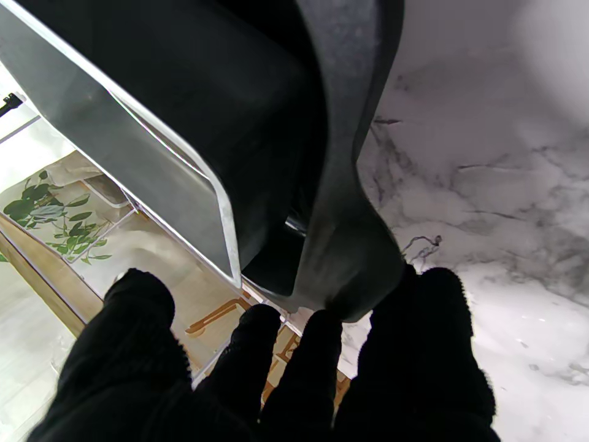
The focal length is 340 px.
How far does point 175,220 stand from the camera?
257 millimetres

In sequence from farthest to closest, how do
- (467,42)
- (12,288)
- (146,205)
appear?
1. (12,288)
2. (146,205)
3. (467,42)

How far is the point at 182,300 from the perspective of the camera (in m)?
0.856

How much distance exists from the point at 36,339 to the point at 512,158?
93.1 centimetres

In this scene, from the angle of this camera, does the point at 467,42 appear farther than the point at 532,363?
No

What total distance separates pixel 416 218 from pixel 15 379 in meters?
0.879

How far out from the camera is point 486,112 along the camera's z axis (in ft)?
0.378

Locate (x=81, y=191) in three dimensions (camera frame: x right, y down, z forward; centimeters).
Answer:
(-63.1, -8.6, 96.6)

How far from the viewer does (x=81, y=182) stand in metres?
0.984

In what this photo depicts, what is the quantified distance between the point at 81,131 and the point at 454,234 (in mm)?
291

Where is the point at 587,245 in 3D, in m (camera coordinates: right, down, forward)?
(0.105, 0.009, 0.123)

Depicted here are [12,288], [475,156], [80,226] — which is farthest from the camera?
[80,226]

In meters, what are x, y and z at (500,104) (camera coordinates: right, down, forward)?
(0.065, -0.037, 0.110)

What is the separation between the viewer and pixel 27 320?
73.8cm

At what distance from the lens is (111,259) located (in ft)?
2.849

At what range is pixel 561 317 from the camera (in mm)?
155

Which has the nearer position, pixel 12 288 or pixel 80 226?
pixel 12 288

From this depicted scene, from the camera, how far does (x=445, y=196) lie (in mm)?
152

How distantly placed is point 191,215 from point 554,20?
0.231 meters

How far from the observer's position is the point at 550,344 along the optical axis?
17.2 centimetres

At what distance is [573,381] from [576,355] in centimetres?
2.7

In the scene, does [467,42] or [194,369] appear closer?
[467,42]
